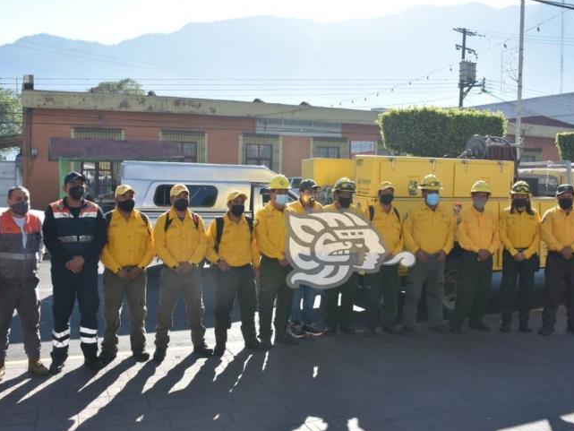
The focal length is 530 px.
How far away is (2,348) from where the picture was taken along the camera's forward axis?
4.89 m

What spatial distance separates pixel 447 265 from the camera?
24.0 feet

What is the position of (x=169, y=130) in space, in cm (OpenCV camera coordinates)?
(-532, -386, 2404)

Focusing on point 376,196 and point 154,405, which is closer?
point 154,405

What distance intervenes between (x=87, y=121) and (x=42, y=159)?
8.00 ft

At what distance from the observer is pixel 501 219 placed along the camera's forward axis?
22.4ft

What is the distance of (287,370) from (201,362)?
90 cm

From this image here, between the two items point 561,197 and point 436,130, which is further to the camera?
point 436,130

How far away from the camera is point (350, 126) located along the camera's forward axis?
27303mm

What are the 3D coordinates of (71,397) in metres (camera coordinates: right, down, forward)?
(-1.82, 1.54, 4.51)

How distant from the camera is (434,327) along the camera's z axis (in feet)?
22.4

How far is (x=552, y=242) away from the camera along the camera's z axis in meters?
6.60

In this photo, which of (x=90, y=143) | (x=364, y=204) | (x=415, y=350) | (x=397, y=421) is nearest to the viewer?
(x=397, y=421)

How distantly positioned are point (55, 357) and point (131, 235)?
1366 millimetres

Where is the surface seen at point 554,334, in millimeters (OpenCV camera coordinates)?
(3330, 1480, 6670)

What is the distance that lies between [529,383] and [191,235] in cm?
359

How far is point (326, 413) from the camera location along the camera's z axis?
4.35 meters

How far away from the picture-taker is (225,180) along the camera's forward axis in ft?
36.3

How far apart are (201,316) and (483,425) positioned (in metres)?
2.93

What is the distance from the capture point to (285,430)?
403cm

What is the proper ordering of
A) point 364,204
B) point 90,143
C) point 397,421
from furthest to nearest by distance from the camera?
point 90,143
point 364,204
point 397,421

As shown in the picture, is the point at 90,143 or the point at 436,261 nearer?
the point at 436,261

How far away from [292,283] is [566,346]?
10.7 ft
